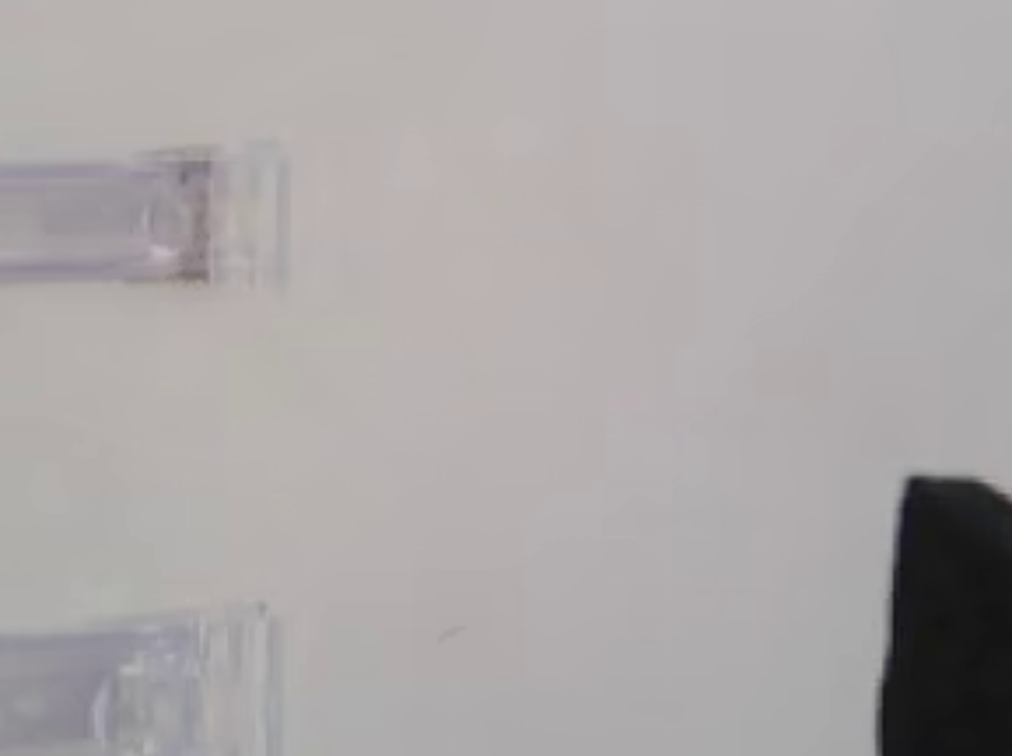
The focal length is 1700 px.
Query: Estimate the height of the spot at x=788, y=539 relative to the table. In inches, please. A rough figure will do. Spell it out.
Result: Zero inches.
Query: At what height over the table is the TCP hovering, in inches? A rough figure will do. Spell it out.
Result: Eight inches.
